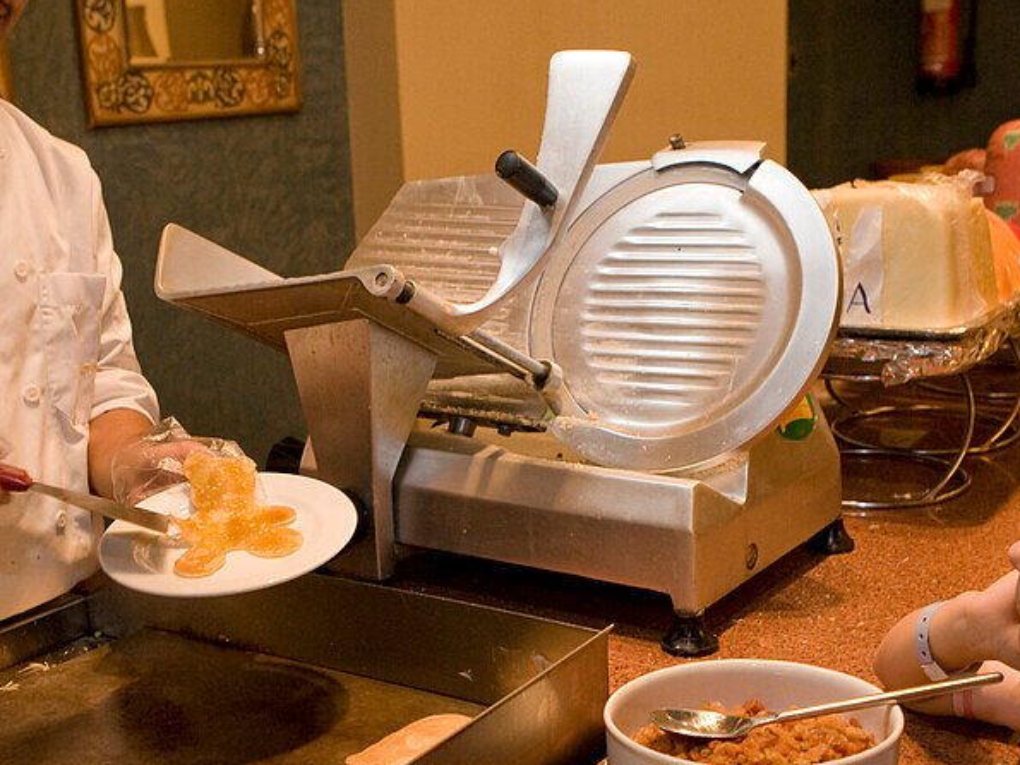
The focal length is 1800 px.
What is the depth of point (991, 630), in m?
1.262
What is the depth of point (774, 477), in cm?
155.1
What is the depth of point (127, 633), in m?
1.553
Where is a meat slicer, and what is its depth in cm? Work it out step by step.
Pixel: (568, 357)
Opposite edges: (162, 295), (806, 385)
Size in pixels = √((806 − 162)² + (385 − 295)²) = 650 px
Actual size ≈ 55.4 cm
Depth = focal length × actual size ÷ size in pixels = 1800 × 55.4 ÷ 650 = 153.4 cm
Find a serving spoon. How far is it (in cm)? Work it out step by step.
Pixel: (748, 726)
Opposite edges: (657, 726), (1000, 676)
Size in pixels = √((1000 − 657)² + (726 − 676)²) = 347 px
Actual size ≈ 23.4 cm
Depth = focal length × actual size ÷ size in pixels = 1800 × 23.4 ÷ 347 = 121.4 cm
